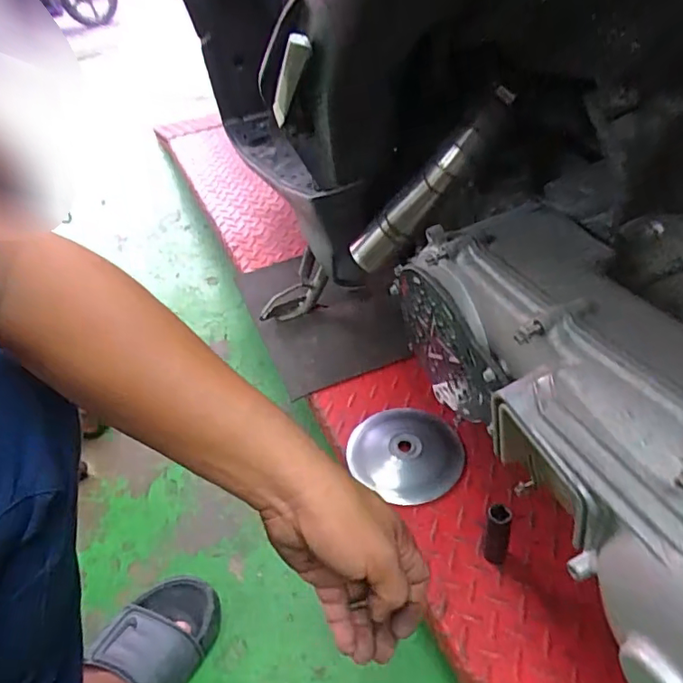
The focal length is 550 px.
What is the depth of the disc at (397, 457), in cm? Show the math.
Endpoints: (345, 457), (465, 457)
Real span ≈ 14.3 cm
Apparent span = 465 − 345 = 120 px
Depth = focal length × real span ÷ apparent span = 550 × 14.3 ÷ 120 = 65.5 cm
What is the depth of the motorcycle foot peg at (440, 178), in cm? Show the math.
Endpoints: (515, 94), (359, 267)
Real span ≈ 21.3 cm
Apparent span = √((515 − 359)² + (267 − 94)²) = 233 px
Depth = focal length × real span ÷ apparent span = 550 × 21.3 ÷ 233 = 50.3 cm
